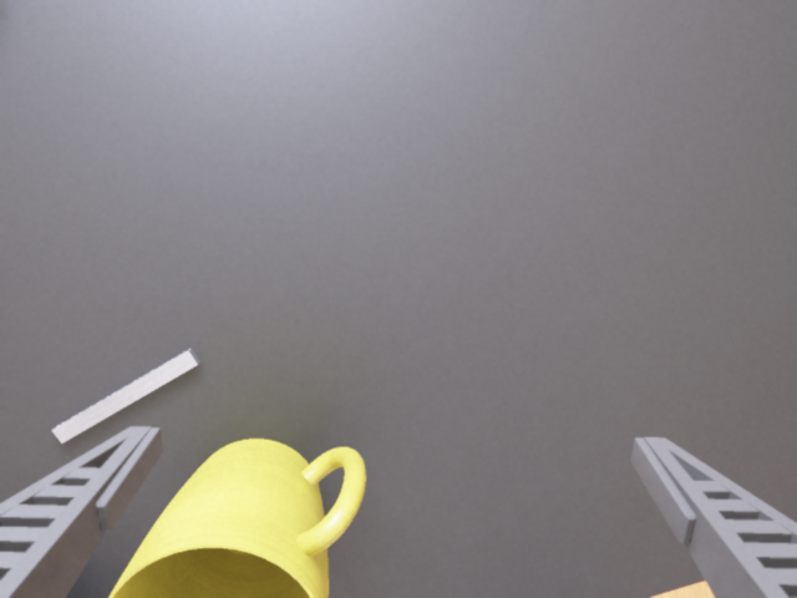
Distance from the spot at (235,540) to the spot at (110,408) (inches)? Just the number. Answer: 5.4
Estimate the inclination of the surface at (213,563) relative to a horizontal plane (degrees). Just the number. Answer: 82
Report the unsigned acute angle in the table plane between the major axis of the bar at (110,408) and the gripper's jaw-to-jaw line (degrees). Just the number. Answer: 31
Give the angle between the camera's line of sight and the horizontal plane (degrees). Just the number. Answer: 79
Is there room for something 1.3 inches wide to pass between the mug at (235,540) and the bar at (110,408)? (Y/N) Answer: Y.
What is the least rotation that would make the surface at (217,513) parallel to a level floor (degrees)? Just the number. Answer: 89
